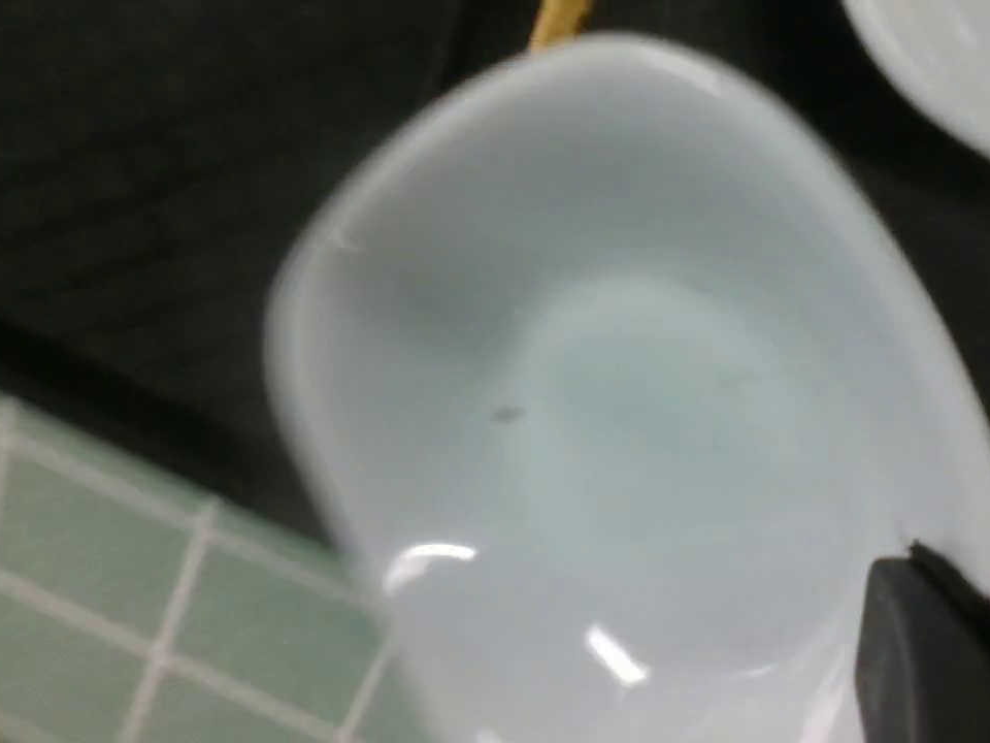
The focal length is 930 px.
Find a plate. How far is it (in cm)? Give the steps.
Location: (631, 416)
Opposite edges: (359, 563), (917, 285)
Size in pixels = sqrt((917 - 359)^2 + (563 - 285)^2) = 623 px
True size ≈ 11.4 cm
Depth = focal length * true size / size in pixels = 930 * 11.4 / 623 = 17.0 cm
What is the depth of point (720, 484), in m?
0.172
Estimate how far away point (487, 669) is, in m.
0.166
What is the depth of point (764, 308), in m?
0.163
